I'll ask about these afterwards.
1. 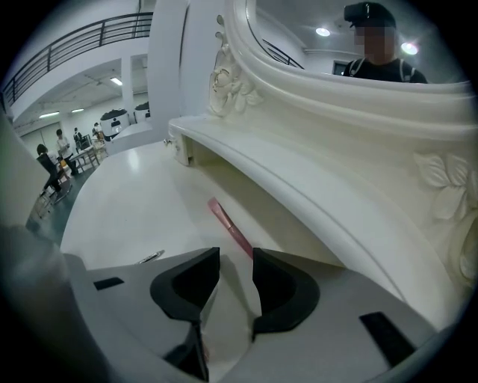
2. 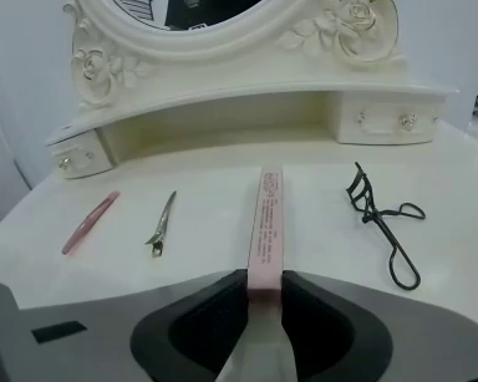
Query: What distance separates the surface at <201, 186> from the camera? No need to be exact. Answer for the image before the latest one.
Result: 197 mm
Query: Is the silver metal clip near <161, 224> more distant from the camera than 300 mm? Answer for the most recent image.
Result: no
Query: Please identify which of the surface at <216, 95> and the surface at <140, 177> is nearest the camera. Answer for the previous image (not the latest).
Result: the surface at <140, 177>
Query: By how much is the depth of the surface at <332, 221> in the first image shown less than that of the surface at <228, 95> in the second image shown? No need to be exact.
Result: 180 mm
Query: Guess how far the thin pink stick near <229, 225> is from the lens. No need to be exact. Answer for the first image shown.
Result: 140 mm
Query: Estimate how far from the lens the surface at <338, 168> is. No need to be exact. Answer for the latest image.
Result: 194 mm
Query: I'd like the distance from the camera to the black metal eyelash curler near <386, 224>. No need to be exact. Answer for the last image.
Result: 122 mm
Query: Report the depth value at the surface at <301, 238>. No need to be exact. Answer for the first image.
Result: 131 mm
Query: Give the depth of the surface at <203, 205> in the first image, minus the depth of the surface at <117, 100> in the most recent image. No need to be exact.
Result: -194 mm
